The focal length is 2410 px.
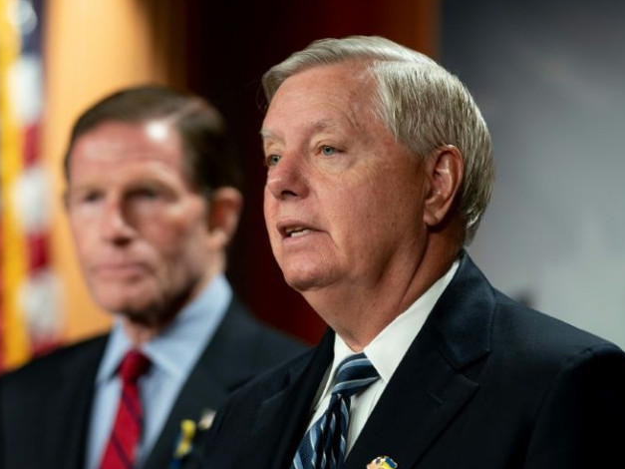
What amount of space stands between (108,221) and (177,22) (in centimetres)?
333

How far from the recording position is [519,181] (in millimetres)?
6631

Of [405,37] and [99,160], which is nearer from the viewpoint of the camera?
[99,160]

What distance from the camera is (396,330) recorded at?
12.3 feet

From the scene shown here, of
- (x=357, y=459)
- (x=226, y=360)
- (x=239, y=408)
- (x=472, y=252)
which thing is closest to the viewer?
(x=357, y=459)

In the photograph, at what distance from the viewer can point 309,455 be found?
375cm

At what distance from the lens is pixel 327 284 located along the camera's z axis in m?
3.69

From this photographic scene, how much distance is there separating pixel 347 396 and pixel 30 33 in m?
5.37

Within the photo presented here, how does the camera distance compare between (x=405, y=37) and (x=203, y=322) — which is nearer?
(x=203, y=322)

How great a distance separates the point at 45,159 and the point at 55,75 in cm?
31

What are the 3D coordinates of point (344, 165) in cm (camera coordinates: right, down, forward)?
(5, -11, 369)

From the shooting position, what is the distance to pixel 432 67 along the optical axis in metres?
3.78

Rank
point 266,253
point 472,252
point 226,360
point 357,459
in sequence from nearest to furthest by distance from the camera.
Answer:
1. point 357,459
2. point 226,360
3. point 472,252
4. point 266,253

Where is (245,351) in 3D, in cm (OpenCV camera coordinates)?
(-16, 27, 563)

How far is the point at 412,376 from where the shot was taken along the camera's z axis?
11.8 feet

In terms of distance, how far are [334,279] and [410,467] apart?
41 cm

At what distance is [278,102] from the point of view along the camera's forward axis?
3.85 m

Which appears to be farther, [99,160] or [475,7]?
[475,7]

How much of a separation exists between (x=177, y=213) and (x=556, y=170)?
121 cm

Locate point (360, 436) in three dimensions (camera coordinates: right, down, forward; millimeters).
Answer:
(70, 297, 3541)

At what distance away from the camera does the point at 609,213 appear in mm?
6273

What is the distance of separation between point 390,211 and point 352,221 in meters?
0.07

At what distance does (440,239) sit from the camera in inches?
149
